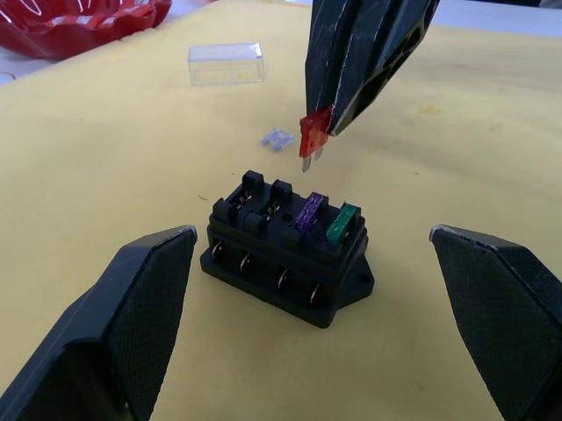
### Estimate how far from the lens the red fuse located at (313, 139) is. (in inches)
4.4 in

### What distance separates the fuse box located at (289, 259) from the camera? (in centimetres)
13.7 cm

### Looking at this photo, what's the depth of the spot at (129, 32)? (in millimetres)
389 mm

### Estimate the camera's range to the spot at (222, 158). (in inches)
9.0 in

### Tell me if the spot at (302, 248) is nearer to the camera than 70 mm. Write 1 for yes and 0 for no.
0

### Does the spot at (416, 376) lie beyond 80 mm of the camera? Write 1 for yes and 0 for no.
1

